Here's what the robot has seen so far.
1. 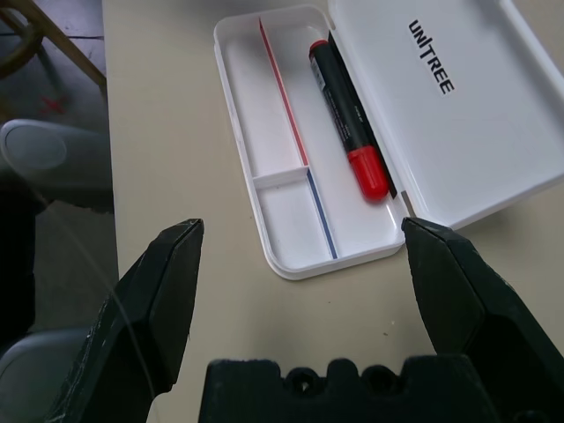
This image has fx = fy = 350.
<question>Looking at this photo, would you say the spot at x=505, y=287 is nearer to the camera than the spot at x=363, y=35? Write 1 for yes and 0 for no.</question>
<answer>1</answer>
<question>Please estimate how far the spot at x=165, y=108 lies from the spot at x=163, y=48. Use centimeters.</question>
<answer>A straight line from the spot at x=165, y=108 to the spot at x=163, y=48 would be 5.7 cm long.</answer>
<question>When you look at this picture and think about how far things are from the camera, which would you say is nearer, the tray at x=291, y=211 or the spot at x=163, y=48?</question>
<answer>Of the tray at x=291, y=211 and the spot at x=163, y=48, the lower depth value goes to the tray at x=291, y=211.</answer>
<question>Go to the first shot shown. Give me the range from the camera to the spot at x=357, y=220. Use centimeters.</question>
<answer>Relative to the camera, the spot at x=357, y=220 sits at a depth of 21.3 cm.</answer>
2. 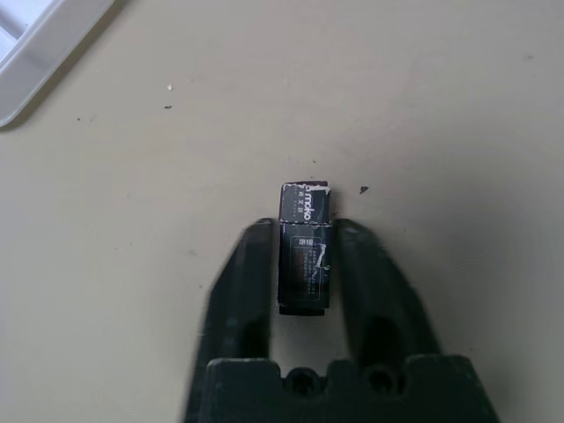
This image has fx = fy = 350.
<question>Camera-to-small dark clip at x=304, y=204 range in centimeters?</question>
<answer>Measured from the camera, the small dark clip at x=304, y=204 is 11.2 cm away.</answer>
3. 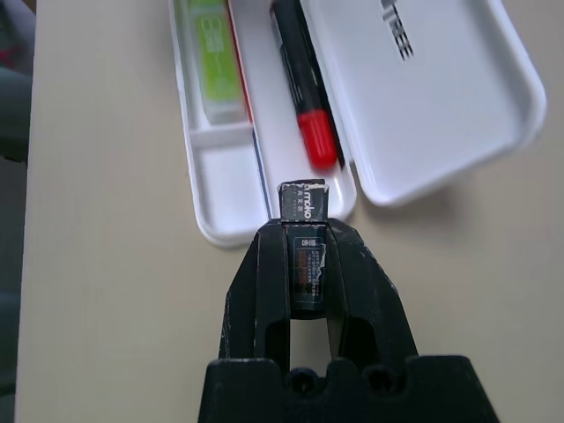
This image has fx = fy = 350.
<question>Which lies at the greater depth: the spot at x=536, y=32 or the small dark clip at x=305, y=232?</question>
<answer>Measured from the camera, the farther of the spot at x=536, y=32 and the small dark clip at x=305, y=232 is the spot at x=536, y=32.</answer>
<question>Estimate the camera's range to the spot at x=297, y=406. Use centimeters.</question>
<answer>The z-distance from the camera to the spot at x=297, y=406 is 5.7 cm.</answer>
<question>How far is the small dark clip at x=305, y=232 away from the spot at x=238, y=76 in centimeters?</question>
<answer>The direct distance between the small dark clip at x=305, y=232 and the spot at x=238, y=76 works out to 13.5 cm.</answer>
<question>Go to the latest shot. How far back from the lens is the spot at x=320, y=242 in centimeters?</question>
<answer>By my estimate, the spot at x=320, y=242 is 11.1 cm from the camera.</answer>
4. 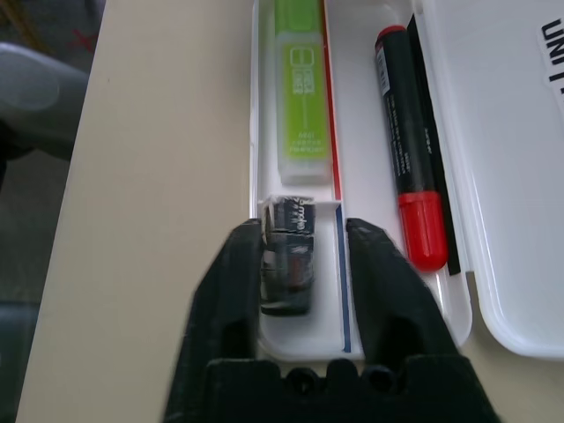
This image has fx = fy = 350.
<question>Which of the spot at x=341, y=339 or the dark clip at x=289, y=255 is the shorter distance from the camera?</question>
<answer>The nearer to the camera, of the spot at x=341, y=339 and the dark clip at x=289, y=255, is the dark clip at x=289, y=255.</answer>
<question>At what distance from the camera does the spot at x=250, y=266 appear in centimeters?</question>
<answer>From the lens, the spot at x=250, y=266 is about 9.4 cm away.</answer>
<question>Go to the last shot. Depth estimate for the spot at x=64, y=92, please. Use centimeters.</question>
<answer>The range from the camera to the spot at x=64, y=92 is 33.6 cm.</answer>
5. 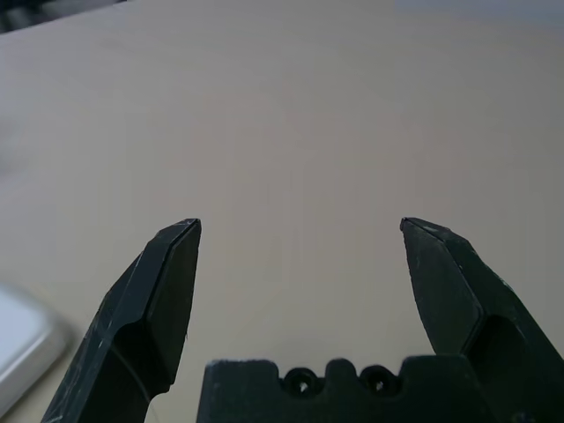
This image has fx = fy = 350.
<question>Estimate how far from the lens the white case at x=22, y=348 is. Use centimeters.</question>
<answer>The range from the camera to the white case at x=22, y=348 is 22.1 cm.</answer>
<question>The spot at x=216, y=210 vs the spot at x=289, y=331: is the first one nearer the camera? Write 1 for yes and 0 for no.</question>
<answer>0</answer>
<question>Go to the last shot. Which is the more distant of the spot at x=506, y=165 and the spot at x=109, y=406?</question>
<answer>Looking at the spot at x=506, y=165 and the spot at x=109, y=406, the one further back is the spot at x=506, y=165.</answer>
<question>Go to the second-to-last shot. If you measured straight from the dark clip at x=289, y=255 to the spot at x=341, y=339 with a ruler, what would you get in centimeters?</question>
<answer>The direct distance between the dark clip at x=289, y=255 and the spot at x=341, y=339 works out to 4.7 cm.</answer>
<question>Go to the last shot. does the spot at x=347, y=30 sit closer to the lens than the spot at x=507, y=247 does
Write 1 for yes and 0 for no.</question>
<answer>0</answer>
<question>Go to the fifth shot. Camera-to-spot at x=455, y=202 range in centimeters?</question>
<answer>The camera is separated from the spot at x=455, y=202 by 34.0 cm.</answer>
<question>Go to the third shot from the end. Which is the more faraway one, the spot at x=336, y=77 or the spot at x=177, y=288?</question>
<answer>Measured from the camera, the farther of the spot at x=336, y=77 and the spot at x=177, y=288 is the spot at x=336, y=77.</answer>
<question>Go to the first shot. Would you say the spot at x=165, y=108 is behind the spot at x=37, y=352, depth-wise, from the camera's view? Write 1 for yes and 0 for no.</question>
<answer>0</answer>
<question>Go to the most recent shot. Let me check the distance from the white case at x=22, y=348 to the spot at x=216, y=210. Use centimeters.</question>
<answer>The direct distance between the white case at x=22, y=348 and the spot at x=216, y=210 works out to 17.4 cm.</answer>
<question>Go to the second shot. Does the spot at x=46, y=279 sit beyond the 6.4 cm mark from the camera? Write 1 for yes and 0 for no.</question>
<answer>1</answer>
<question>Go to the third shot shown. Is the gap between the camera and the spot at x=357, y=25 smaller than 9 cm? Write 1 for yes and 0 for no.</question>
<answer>0</answer>
